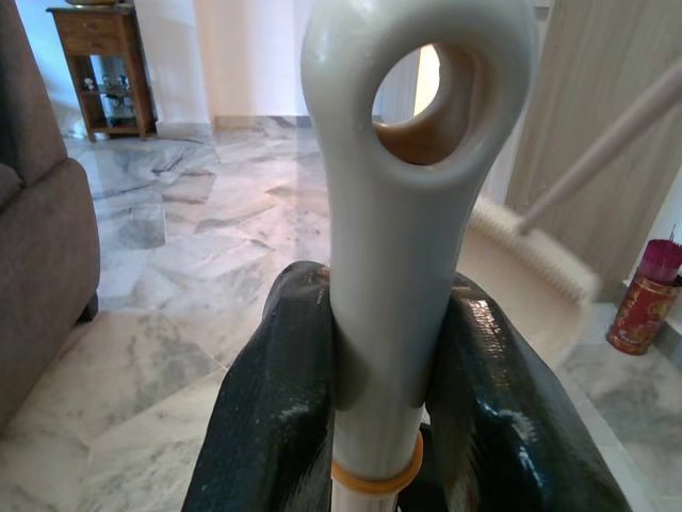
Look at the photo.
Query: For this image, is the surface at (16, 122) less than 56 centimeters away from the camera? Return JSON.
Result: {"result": false}
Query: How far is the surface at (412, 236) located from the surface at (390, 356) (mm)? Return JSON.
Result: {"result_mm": 23}
